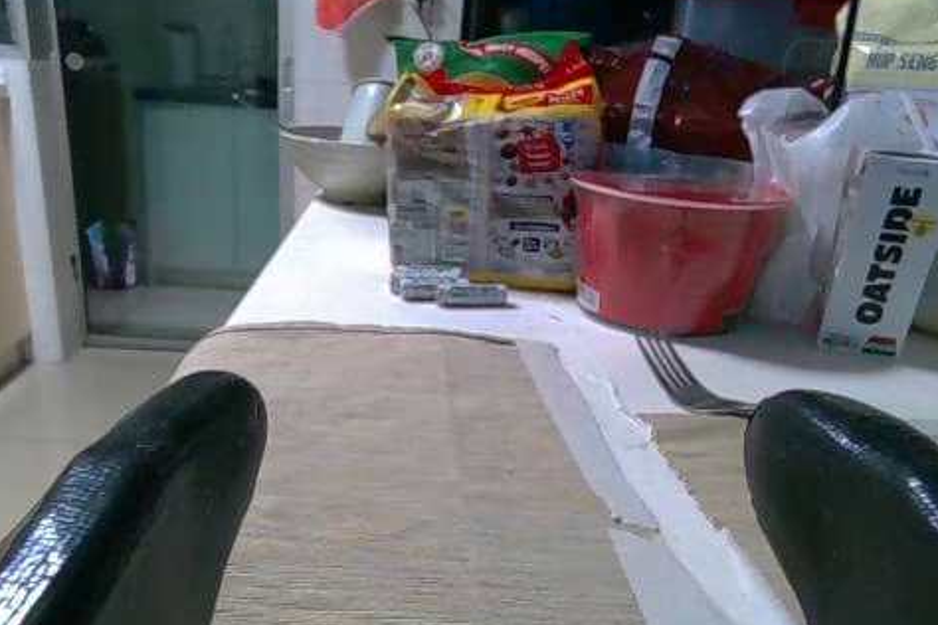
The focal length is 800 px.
1. The small Oatside carton at (905, 196) should sit in the middle of the final image. Adding canvas is not allowed, only trimming: which side, left or right?
left
2. Would the left arm have the shorter reach to the small Oatside carton at (905, 196), if arms stood at the photo's left and right edges?
no
